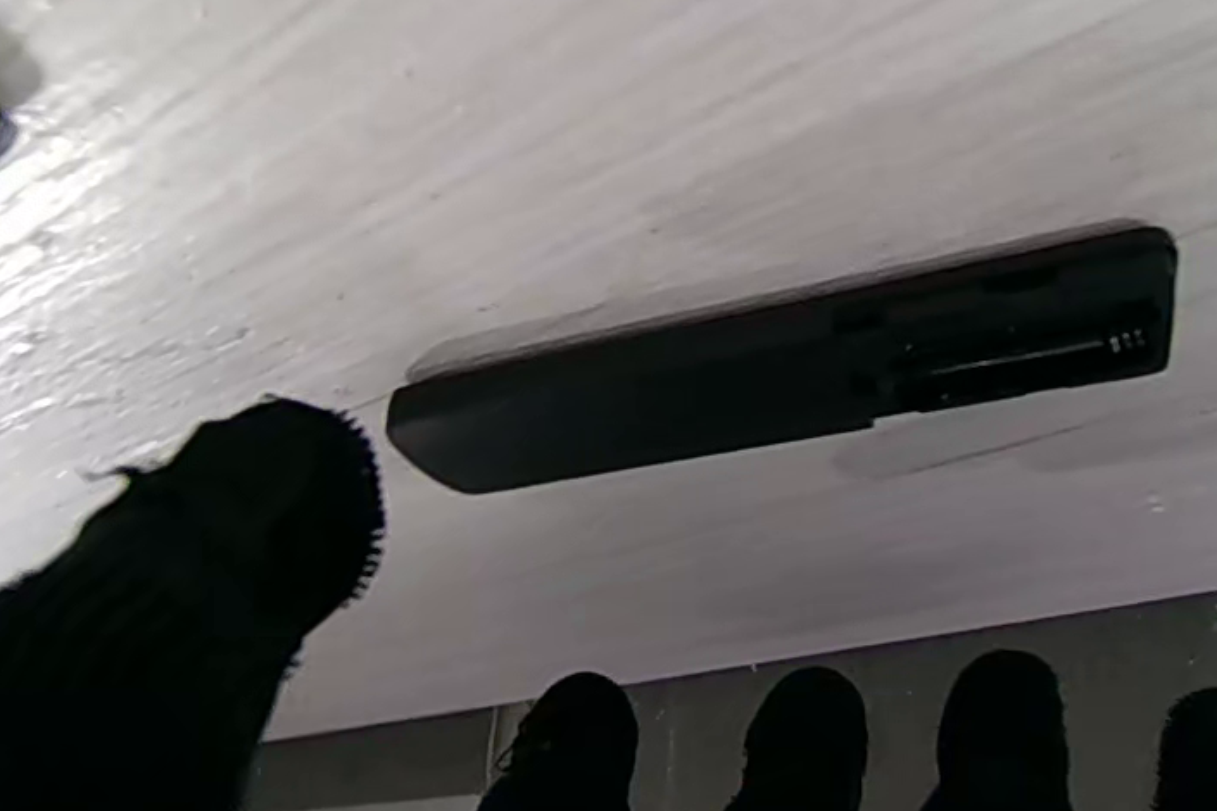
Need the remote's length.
146 millimeters
